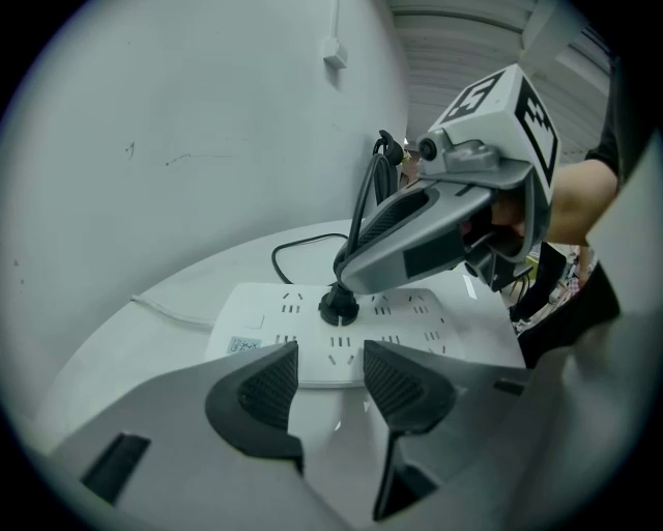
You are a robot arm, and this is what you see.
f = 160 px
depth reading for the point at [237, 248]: 29.3 centimetres
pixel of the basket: No basket visible
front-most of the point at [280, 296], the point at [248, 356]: The point at [248, 356]
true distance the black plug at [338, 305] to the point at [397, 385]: 6.9 centimetres
